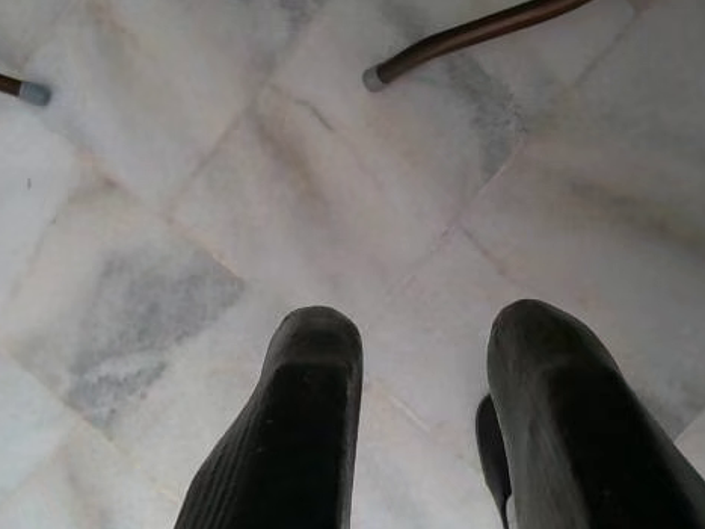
Looking at pixel (0, 300) and pixel (672, 203), the one further back is pixel (0, 300).
As the crow flies, the floor at pixel (127, 163) to pixel (672, 203) is 61.5cm.
The floor at pixel (127, 163) sits 75.4cm from the camera.
The distance between the lens and pixel (73, 118) is 77.7cm.
The depth of pixel (344, 179) is 69.7cm.
The distance from the camera to pixel (633, 218) is 63.1cm.
Along the camera's viewing axis, pixel (190, 82) is 74.9cm out.
Looking through the camera, pixel (423, 256) is about 66.9cm away.
